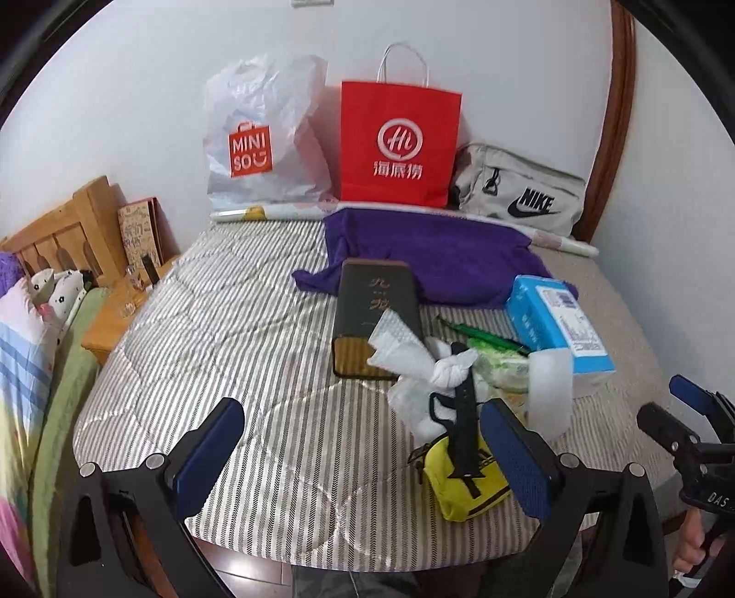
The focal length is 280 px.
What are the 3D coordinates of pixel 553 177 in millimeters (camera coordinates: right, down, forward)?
(435, -322, 476)

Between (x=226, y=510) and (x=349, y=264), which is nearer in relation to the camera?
(x=226, y=510)

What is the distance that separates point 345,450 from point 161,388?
0.684 ft

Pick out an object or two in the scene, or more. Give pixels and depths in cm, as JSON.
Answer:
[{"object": "dark box", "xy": [375, 313], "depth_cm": 25.2}, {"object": "striped mattress", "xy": [229, 349], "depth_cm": 29.0}, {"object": "black strap", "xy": [464, 428], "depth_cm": 21.1}, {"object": "white Miniso plastic bag", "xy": [257, 137], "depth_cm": 39.7}, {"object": "white roll", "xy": [549, 391], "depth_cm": 20.5}, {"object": "red paper bag", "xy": [399, 142], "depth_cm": 46.2}]

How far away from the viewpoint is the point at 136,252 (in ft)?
2.125

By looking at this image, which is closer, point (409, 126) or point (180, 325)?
point (180, 325)

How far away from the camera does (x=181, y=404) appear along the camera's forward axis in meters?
0.235

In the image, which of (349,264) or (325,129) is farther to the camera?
(325,129)

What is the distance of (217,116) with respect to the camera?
37.8 cm

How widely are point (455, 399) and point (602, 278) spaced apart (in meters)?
0.557

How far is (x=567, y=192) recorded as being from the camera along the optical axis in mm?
481

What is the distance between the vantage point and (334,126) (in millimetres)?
485

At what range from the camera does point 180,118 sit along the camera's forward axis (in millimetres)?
460

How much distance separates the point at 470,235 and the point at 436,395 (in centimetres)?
36.4

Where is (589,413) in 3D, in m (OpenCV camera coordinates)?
(0.272, 0.114, 0.244)

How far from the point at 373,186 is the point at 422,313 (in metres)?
0.325

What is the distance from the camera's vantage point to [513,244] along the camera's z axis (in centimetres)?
45.0

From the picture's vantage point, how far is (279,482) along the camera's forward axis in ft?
0.644
